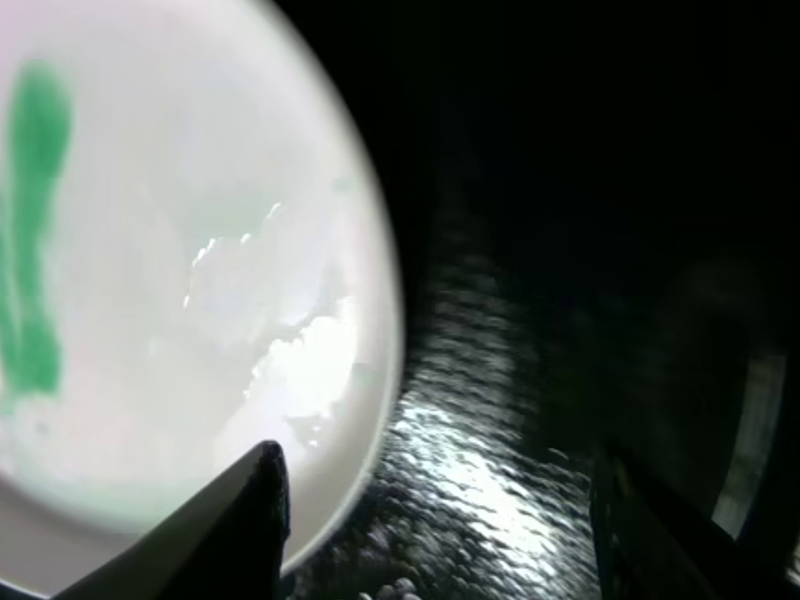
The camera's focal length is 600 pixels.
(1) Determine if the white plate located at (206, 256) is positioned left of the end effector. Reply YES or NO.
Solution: YES
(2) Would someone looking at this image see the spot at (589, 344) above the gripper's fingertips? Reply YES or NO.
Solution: YES.
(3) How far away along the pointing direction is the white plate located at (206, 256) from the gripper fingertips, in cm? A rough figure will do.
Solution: The white plate located at (206, 256) is 7 centimeters ahead.
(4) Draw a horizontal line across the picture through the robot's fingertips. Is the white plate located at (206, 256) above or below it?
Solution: The white plate located at (206, 256) appears above the robot's fingertips in the picture.
